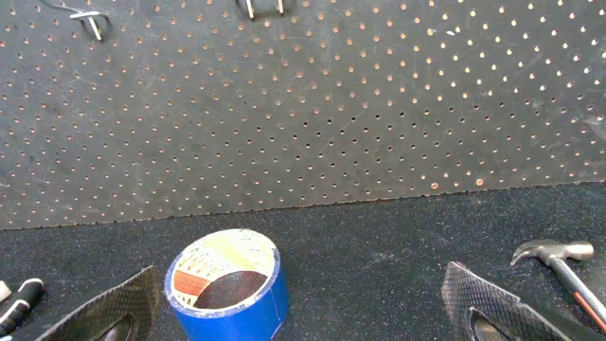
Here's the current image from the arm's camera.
Operator: If the image is turned a quarter turn counterclockwise, does the tape roll at 225,292 end up higher or lower than the hammer at 552,251?
Options: higher | lower
Robot: lower
Operator: Is it false that the hammer at 552,251 sits left of the photo's centre?
Options: yes | no
Robot: yes
